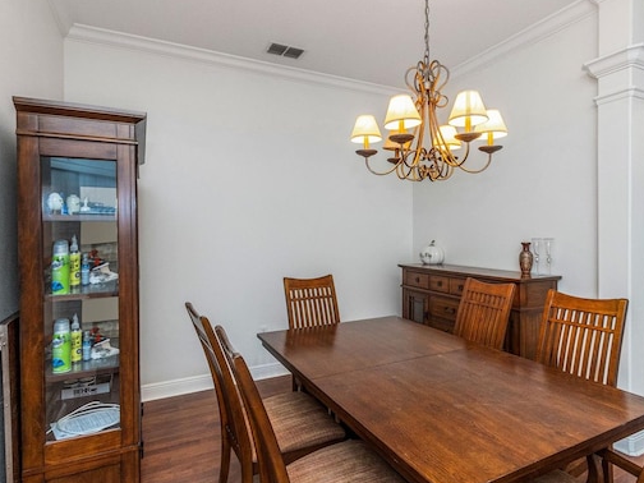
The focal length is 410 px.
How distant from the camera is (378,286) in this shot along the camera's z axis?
14.1 feet

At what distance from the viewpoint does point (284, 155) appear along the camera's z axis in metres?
3.84

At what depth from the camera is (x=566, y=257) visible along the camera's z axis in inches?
109

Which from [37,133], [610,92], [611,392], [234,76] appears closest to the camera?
[611,392]

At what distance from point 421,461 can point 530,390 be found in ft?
2.25

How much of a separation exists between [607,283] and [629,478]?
1089 mm

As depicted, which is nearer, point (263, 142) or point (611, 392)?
point (611, 392)

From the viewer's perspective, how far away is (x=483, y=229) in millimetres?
3530

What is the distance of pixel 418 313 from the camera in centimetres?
368

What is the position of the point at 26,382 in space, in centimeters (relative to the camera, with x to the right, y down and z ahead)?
(-117, 56, 174)

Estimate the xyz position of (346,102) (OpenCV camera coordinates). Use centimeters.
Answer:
(26, -141, 410)

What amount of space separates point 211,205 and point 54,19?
1.61 metres

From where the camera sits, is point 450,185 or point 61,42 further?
point 450,185

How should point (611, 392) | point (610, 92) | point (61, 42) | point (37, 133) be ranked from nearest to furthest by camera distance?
point (611, 392) → point (37, 133) → point (610, 92) → point (61, 42)

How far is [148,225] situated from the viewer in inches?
134

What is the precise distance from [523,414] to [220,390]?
1.31 metres

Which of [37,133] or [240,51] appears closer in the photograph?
[37,133]

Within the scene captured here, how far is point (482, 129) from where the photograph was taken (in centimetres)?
200

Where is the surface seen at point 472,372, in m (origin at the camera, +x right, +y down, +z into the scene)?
(0.66, 0.58, 1.76)

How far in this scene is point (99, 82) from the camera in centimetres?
324

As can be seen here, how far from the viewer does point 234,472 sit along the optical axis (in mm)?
2397

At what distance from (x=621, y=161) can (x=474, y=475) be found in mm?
2220

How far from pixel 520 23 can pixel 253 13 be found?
1945 mm
